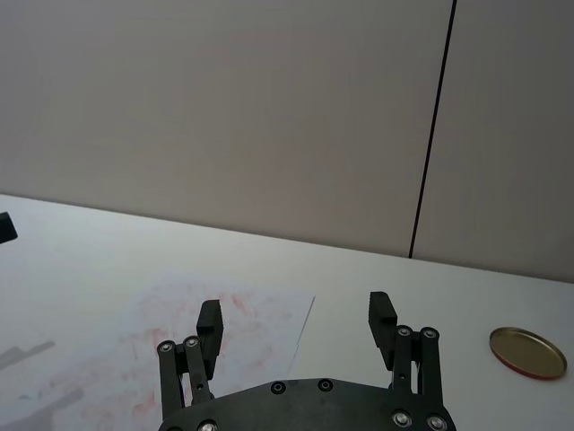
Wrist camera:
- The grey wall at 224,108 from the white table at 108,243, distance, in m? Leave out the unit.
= 0.276
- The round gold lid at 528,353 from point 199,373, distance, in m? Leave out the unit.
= 0.377
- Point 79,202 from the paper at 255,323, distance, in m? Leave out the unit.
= 0.481
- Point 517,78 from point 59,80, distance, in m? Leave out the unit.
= 0.671
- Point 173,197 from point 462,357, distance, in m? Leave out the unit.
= 0.485
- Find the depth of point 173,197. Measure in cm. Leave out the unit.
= 61.1
